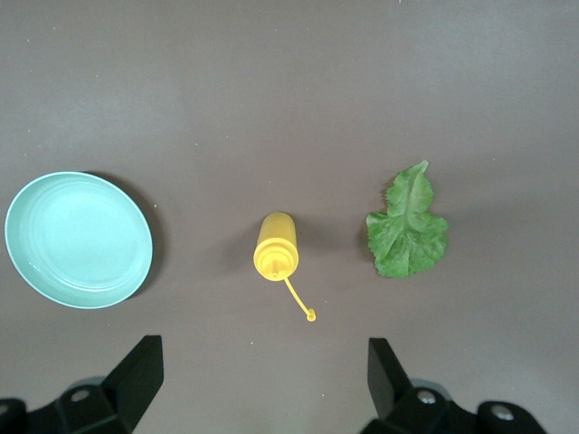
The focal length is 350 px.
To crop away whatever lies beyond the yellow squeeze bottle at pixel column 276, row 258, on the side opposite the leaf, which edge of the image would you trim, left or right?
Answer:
left
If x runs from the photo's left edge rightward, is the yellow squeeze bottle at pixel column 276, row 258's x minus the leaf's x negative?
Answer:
yes
